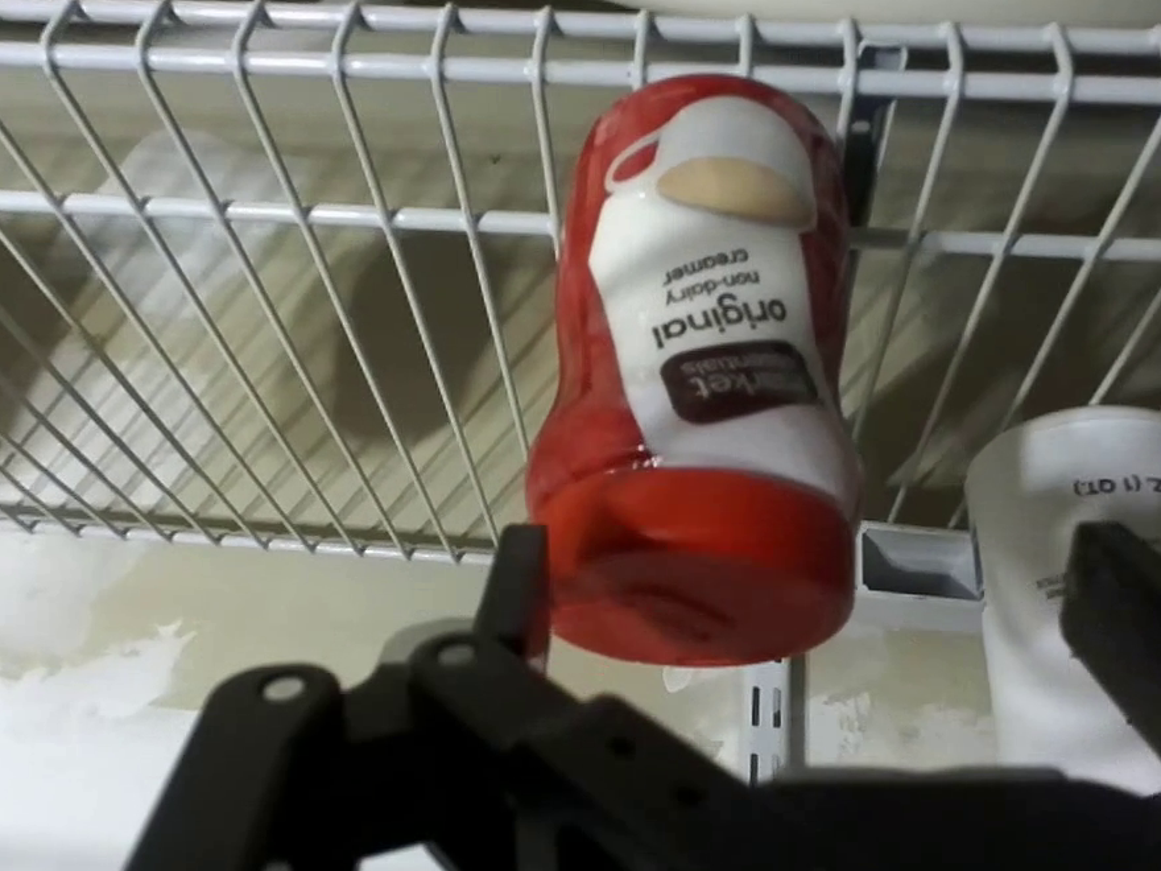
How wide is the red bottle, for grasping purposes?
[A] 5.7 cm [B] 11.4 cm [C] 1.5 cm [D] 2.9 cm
A
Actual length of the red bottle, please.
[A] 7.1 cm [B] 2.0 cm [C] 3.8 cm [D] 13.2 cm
D
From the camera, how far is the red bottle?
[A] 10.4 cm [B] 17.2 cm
B
